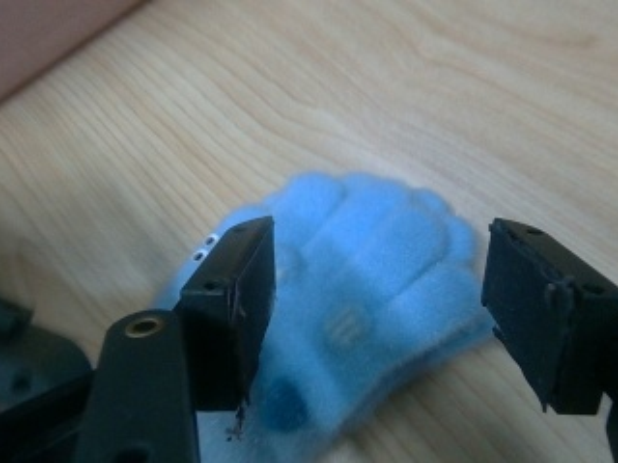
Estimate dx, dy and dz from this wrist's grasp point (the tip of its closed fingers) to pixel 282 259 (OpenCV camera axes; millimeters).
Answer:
(-24, 1, 7)

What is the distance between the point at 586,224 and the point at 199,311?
12.4cm

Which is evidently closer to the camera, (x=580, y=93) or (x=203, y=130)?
(x=580, y=93)

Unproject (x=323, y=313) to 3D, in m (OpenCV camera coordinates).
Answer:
(0.004, 0.019, 0.098)

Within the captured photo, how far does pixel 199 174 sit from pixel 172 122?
0.117 feet

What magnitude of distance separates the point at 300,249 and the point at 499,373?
6.8 cm

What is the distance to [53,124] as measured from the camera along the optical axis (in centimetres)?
21.7

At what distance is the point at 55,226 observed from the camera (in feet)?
0.613

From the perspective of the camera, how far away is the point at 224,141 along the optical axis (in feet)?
0.602

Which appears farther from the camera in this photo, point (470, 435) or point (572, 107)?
point (572, 107)

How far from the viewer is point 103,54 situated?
0.760 ft

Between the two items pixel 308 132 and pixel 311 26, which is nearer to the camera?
pixel 308 132

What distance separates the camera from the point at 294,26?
0.206 m

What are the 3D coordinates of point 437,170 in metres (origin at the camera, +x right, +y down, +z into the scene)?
(0.048, -0.023, 0.152)

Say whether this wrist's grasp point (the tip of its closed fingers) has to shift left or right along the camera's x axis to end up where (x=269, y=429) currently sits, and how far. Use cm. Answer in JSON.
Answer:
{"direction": "left", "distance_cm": 2.5}

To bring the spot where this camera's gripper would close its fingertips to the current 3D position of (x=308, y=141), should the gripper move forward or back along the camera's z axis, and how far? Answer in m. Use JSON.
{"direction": "forward", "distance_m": 0.061}

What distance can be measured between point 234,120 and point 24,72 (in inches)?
5.05

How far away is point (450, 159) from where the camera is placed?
0.500ft

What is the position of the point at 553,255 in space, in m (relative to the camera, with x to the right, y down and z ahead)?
(0.046, 0.005, 0.075)

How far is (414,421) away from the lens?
0.391 feet

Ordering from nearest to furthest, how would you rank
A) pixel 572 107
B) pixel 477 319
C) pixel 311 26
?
pixel 477 319 < pixel 572 107 < pixel 311 26

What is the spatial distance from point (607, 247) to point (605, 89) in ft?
0.216

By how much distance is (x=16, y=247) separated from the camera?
18.7cm

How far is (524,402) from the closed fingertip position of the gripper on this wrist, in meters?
0.061

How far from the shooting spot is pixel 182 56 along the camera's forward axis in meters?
0.216

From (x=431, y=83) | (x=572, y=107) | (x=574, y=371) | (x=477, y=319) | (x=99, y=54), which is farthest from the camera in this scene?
(x=99, y=54)

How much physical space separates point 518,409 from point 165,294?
0.395ft
